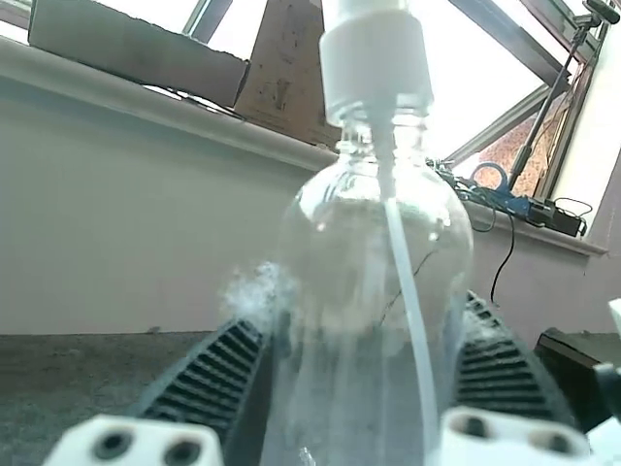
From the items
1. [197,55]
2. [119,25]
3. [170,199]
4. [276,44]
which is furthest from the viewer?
[276,44]

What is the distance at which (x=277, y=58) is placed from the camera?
1.726 ft

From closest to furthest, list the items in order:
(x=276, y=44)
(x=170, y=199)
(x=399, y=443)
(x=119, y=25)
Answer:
(x=399, y=443) → (x=119, y=25) → (x=170, y=199) → (x=276, y=44)

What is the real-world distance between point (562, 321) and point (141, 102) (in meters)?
1.127

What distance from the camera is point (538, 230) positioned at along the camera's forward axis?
2.960 feet

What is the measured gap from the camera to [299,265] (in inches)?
3.76

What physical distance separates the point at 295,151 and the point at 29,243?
0.941 ft

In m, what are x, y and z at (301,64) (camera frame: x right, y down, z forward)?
(-0.011, -0.208, 0.544)

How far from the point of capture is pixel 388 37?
9.1cm

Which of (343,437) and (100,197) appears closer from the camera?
(343,437)

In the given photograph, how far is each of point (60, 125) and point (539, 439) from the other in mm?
437

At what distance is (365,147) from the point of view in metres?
0.097

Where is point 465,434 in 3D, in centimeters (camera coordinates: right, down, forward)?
(2.5, 3.3, 7.1)

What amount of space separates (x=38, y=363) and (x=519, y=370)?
16.73 inches

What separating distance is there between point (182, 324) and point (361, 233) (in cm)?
47.9

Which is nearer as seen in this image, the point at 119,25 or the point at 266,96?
the point at 119,25

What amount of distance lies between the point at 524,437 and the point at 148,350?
0.453 m

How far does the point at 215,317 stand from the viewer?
55.1cm

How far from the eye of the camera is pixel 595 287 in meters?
1.190

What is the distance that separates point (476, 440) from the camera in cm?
6.9

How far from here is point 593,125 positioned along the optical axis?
1.204 m

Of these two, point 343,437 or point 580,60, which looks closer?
point 343,437

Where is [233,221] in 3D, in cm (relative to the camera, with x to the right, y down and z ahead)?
(-9.2, -1.3, 52.7)
